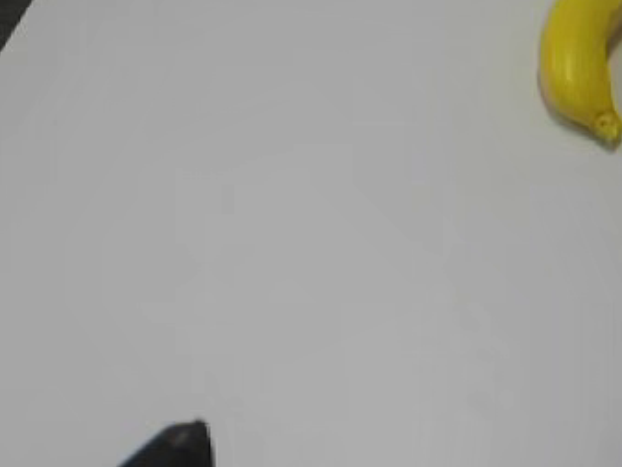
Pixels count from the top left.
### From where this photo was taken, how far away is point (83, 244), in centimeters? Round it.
44 cm

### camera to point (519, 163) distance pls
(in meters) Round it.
0.43 m

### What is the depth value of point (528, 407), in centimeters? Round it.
35 cm

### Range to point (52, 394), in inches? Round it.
15 in

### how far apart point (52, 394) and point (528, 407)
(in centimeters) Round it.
20 cm

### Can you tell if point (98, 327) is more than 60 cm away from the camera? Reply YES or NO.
NO

